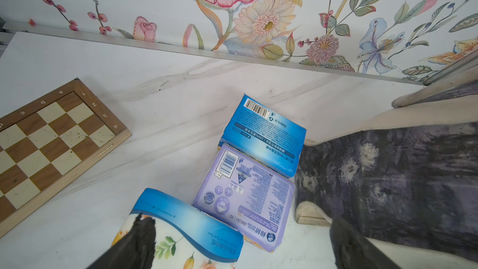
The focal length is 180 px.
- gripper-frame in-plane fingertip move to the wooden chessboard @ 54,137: left: 27.0 centimeters; down: 4.0 centimeters
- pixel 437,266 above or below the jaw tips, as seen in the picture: below
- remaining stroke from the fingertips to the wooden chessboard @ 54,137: 15.8 centimeters
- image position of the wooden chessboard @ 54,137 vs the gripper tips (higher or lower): higher
